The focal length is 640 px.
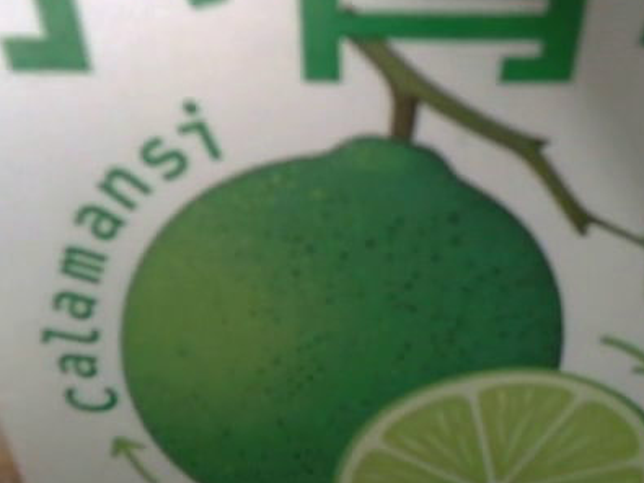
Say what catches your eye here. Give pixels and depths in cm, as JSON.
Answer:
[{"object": "calamansi juice bottle", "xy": [379, 204], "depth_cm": 4.0}]

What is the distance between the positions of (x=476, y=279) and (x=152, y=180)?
0.02 meters

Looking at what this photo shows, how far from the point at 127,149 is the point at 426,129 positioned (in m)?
0.02

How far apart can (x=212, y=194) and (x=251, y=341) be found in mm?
11

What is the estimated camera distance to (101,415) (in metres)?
0.05

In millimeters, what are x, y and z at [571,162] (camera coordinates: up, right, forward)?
(5, 15, 38)

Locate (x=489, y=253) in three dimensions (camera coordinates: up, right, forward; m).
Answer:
(-0.001, 0.011, 0.041)

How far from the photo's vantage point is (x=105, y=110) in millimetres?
39

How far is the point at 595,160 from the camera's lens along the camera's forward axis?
0.125 ft

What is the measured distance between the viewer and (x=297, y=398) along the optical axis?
0.05m

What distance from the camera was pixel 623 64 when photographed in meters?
0.04

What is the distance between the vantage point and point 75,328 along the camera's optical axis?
47mm

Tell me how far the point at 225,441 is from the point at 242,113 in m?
0.03

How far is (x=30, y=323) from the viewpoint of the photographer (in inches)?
1.86

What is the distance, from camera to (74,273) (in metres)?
0.04
